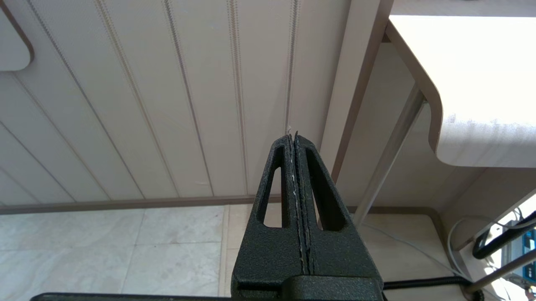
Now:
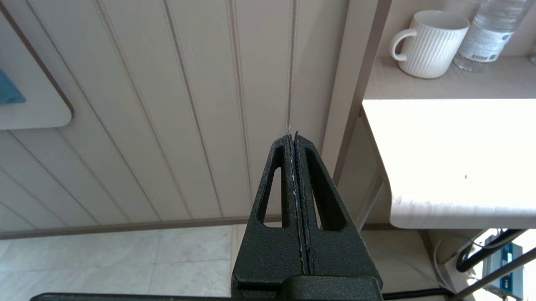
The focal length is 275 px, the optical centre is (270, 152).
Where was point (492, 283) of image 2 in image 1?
[514, 272]
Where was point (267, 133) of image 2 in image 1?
[265, 84]
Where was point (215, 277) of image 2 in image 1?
[203, 261]
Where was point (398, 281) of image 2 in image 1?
[407, 268]
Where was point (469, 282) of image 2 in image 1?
[487, 271]
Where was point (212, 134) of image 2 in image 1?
[200, 84]
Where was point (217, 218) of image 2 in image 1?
[207, 195]
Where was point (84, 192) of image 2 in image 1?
[54, 159]
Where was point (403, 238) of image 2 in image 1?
[413, 223]
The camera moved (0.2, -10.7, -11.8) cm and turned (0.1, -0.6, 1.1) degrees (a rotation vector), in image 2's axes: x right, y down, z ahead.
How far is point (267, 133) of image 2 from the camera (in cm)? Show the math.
Match in image 1: (265, 84)
Lens distortion: small
Without the rotation = (265, 84) rotated by (-0.1, 0.6, -1.1) degrees = (267, 85)
Disparity in y = 85 − 133 = -48 px
Pixels from centre = 85 − 152 = -67 px
Depth = (focal length × move down − pixels from centre × move ahead) / disparity = (275 × (-10.7) − (-67) × (-11.8)) / (-48) = (-2942.5 − 790.6) / (-48) = -3733.1 / (-48) = 77.8 cm
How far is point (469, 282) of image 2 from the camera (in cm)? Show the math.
Match in image 1: (487, 271)
Lens distortion: small
Without the rotation = (487, 271) rotated by (-0.1, 0.6, -1.1) degrees = (494, 268)
Disparity in x = 494 − 469 = 25 px
Pixels from centre = 494 − 270 = 224 px
Depth = (focal length × move right − pixels from centre × move ahead) / disparity = (275 × 0.2 − 224 × (-11.8)) / 25 = (55 − (-2643.2)) / 25 = 2698.2 / 25 = 107.9 cm
